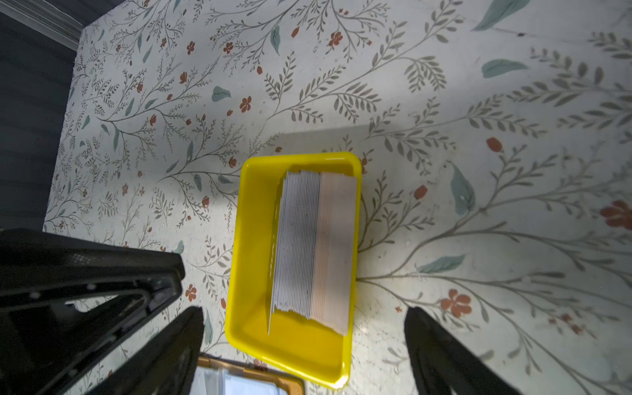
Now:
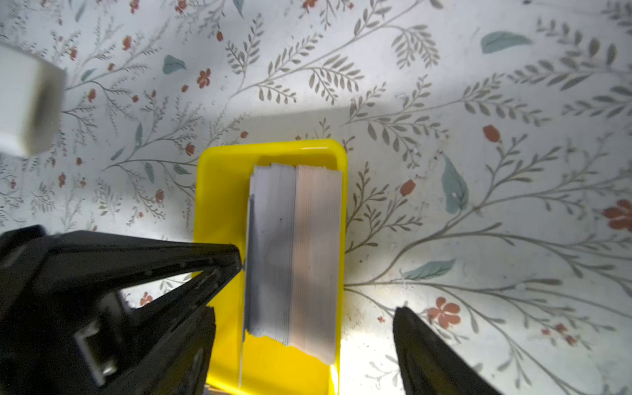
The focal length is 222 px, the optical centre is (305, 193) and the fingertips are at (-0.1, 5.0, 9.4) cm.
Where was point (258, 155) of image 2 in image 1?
[290, 164]
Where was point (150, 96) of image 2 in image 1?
[201, 119]
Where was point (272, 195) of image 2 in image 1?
[300, 195]
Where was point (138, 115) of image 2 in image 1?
[190, 135]
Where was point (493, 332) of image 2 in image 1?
[503, 321]
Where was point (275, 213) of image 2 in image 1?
[302, 210]
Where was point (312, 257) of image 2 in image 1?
[331, 246]
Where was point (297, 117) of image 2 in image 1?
[323, 134]
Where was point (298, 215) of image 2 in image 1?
[320, 212]
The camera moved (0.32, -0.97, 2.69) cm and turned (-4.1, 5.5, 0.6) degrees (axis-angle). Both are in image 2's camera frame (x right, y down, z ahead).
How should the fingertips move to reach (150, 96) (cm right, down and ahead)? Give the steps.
Match in image 1: (201, 119)
Lens distortion: small
Without the rotation = (201, 119) rotated by (4.1, -5.5, -0.6) degrees = (169, 98)
Shift in x = 169 - 150 = 19 px
Pixels from centre = 169 - 305 = -136 px
Depth = (focal length * move right - pixels from centre * move ahead) / shift = (222 * 0.32 - (-136) * 2.69) / 19 = (71.04 - (-365.84)) / 19 = 436.88 / 19 = 23.0 cm
Right of the camera ~ -16.1 cm
Down from the camera ~ -9.4 cm
Offset = (right, down, depth) - fingertips = (-16.1, -9.4, 23.0) - (-0.1, 5.0, 9.4) = (-16.0, -14.4, 13.6) cm
Would the fingertips close on that exact spot? no
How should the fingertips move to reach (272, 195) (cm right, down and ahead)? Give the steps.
Match in image 1: (300, 195)
Lens distortion: small
Without the rotation = (300, 195) rotated by (4.1, -5.5, -0.6) degrees = (278, 179)
Shift in y = 179 - 195 = -16 px
Pixels from centre = 179 - 193 = -14 px
Depth = (focal length * move down - pixels from centre * move ahead) / shift = (222 * (-0.97) - (-14) * 2.69) / (-16) = (-215.34 - (-37.66)) / (-16) = -177.68 / (-16) = 11.1 cm
Right of the camera = (x - centre x) * depth / focal length = (272 - 305) * 11.1 / 222 = -1.7 cm
Down from the camera = (y - centre y) * depth / focal length = (195 - 193) * 11.1 / 222 = 0.1 cm
Offset = (right, down, depth) - fingertips = (-1.7, 0.1, 11.1) - (-0.1, 5.0, 9.4) = (-1.6, -4.9, 1.7) cm
Would the fingertips close on that exact spot? no
